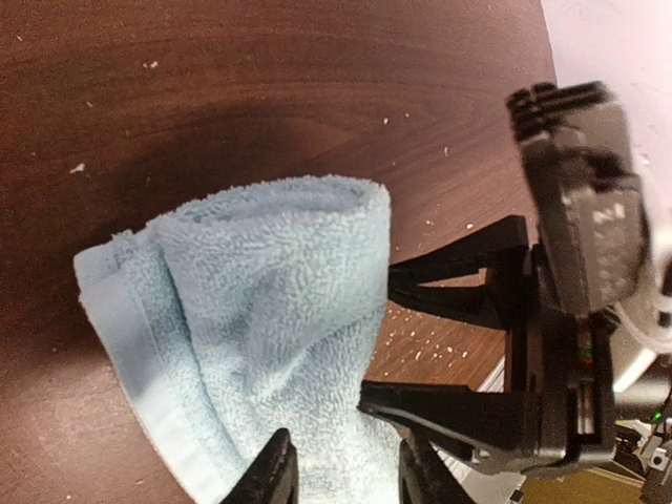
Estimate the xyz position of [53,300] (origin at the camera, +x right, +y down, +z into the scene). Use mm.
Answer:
(-103, 13, 95)

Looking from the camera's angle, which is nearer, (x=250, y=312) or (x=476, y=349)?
(x=250, y=312)

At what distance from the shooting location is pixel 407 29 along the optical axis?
0.645 feet

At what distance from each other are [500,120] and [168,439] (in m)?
0.353

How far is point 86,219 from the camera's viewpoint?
101 mm

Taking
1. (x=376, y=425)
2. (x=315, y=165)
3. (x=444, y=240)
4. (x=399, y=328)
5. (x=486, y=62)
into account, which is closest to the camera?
(x=376, y=425)

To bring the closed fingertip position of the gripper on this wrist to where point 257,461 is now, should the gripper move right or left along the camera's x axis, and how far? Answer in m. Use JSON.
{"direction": "left", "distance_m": 0.022}

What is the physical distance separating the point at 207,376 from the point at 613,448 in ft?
0.452

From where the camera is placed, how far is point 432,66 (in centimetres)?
21.8

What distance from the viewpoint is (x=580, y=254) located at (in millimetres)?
60

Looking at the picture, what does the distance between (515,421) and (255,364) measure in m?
0.084

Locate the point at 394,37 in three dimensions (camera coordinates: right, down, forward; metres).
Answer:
(0.031, -0.141, 0.189)

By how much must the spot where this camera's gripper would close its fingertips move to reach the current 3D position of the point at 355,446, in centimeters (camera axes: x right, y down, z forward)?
(0.3, 1.5, 2.6)

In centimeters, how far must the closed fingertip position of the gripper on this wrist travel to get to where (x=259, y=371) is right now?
3.7

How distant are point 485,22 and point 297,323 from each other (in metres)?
0.335

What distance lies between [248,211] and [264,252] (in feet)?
0.069

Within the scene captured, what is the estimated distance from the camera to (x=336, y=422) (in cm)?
11.5

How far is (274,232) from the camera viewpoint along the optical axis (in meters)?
0.095

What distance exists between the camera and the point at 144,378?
10.2 centimetres

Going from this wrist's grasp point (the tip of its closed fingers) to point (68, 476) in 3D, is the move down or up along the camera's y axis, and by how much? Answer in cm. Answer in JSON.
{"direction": "down", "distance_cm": 3.6}

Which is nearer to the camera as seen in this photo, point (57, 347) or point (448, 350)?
point (57, 347)

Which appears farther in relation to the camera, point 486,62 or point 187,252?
point 486,62

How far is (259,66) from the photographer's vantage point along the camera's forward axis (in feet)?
0.448

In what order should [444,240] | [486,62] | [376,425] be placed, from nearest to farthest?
[376,425], [444,240], [486,62]

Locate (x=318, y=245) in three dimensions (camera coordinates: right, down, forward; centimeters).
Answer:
(-0.7, -0.5, 9.8)

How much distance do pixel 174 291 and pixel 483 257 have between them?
0.118m

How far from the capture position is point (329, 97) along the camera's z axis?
0.539ft
